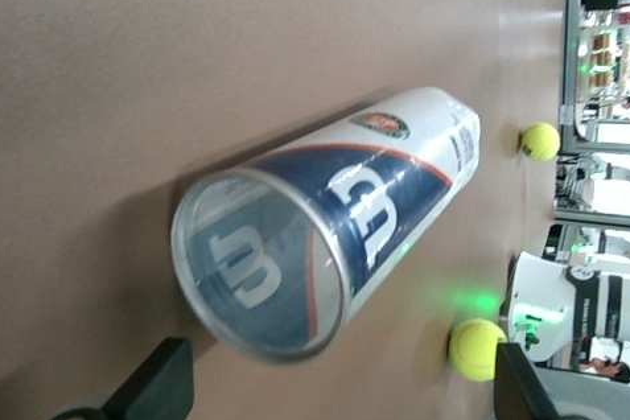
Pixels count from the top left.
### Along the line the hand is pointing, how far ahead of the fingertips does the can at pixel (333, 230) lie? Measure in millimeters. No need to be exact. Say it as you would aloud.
eleven millimetres

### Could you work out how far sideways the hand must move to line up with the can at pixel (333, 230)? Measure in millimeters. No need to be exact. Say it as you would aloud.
four millimetres to the left

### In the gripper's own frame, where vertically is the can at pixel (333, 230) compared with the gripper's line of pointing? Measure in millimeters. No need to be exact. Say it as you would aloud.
forty-four millimetres up

